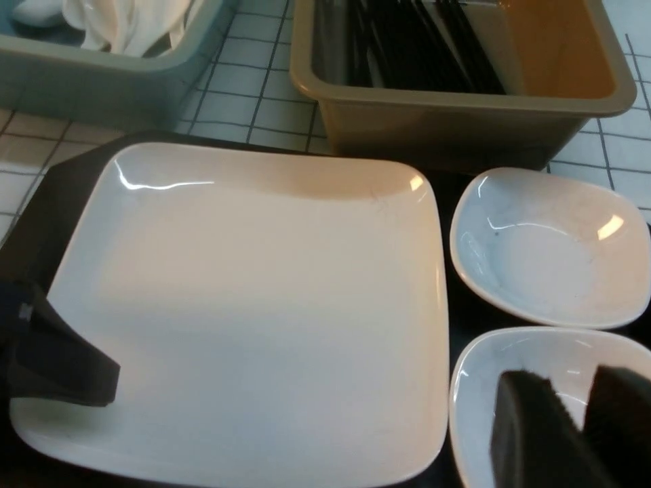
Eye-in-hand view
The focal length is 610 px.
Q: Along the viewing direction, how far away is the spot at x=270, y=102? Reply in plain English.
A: Approximately 52.7 cm.
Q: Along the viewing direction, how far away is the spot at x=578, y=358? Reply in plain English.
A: Approximately 35.8 cm.
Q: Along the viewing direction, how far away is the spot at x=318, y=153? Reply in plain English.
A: Approximately 49.0 cm.
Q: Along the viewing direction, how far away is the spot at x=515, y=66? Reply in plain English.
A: Approximately 56.6 cm.
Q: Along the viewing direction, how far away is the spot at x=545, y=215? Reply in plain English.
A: Approximately 44.2 cm.
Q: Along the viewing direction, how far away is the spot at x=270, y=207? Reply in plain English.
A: Approximately 44.3 cm.
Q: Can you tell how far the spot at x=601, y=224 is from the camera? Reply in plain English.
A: That's 42.9 cm.
